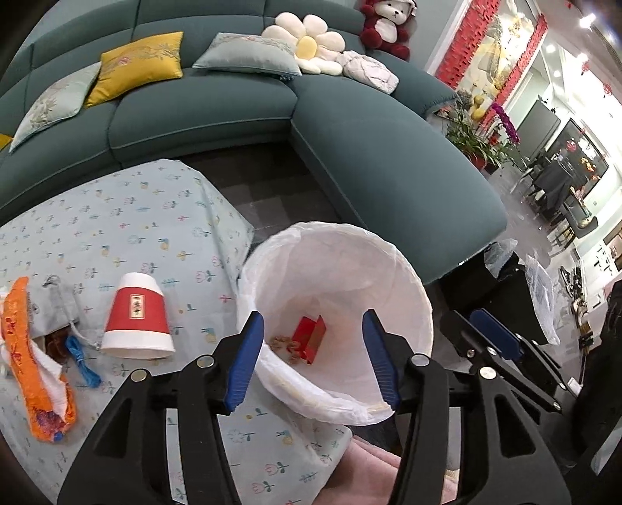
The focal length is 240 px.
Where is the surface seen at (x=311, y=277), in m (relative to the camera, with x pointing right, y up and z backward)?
(0.000, -0.043, -0.407)

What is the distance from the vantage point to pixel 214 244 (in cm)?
29.5

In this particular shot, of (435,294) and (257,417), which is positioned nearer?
(257,417)

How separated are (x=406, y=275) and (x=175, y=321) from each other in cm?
30.5

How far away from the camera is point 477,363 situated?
10.0 centimetres

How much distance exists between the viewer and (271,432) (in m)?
0.189

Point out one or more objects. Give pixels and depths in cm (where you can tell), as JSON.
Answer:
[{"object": "orange wrapper", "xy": [27, 361]}, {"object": "red box", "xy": [311, 339], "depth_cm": 45.3}, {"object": "blue string", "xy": [79, 357]}, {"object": "round bin", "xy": [411, 287], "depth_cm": 32.0}, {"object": "table", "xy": [128, 225], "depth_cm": 26.8}, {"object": "grey pouch", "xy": [58, 306]}]

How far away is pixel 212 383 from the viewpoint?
2.70 inches

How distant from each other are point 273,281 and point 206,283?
0.301ft

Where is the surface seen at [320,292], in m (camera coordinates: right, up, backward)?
(0.015, -0.074, -0.443)

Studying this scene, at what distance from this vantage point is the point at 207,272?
0.267 meters

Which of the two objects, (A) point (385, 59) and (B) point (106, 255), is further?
(A) point (385, 59)

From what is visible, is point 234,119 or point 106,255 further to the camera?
point 234,119

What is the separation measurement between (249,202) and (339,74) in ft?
2.879

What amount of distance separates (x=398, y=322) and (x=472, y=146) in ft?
5.365

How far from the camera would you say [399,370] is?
0.245 feet

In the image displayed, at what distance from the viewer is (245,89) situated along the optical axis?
0.683 metres

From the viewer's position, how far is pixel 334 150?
0.647m
